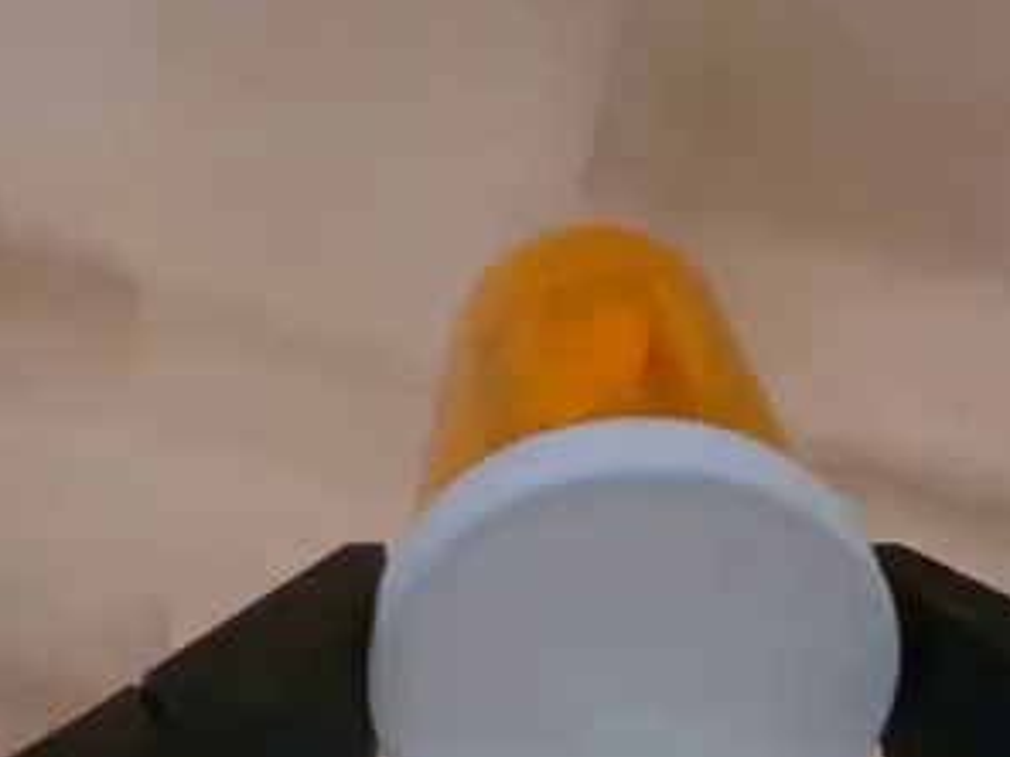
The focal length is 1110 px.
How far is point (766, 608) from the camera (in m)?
0.090
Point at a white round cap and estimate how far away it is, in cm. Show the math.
Location: (629, 595)
Edges: (373, 646), (899, 646)
Span in the image = 899 - 373 = 526 px
Real span ≈ 4.3 cm
Depth = focal length * real span / span in the image = 1110 * 4.3 / 526 = 9.1 cm
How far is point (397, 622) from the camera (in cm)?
9.0
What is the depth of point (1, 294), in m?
0.292
